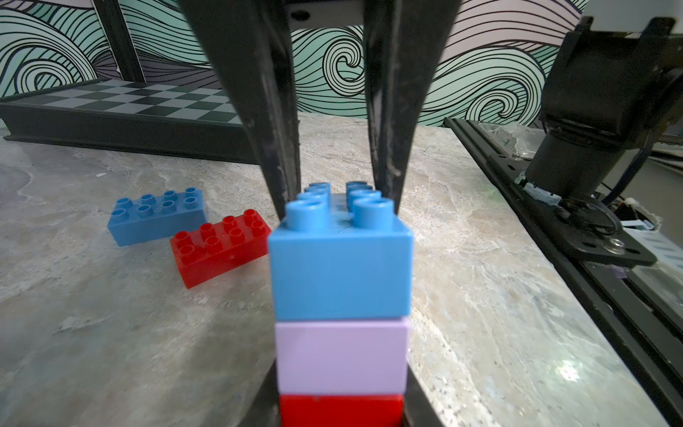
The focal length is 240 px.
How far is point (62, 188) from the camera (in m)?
0.237
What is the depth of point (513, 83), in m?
0.479
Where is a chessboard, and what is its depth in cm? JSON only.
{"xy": [188, 103], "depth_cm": 35.0}
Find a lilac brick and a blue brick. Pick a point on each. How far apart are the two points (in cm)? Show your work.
Lilac brick: at (342, 358), depth ≈ 5.7 cm
Blue brick: at (150, 218), depth ≈ 18.3 cm
Difference in the image plane ≈ 14.7 cm
Depth difference = 18.3 - 5.7 = 12.6 cm
Distance = √(difference in the image plane² + depth difference²) = √(14.7² + 12.6²) = 19.4 cm
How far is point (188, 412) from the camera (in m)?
0.110
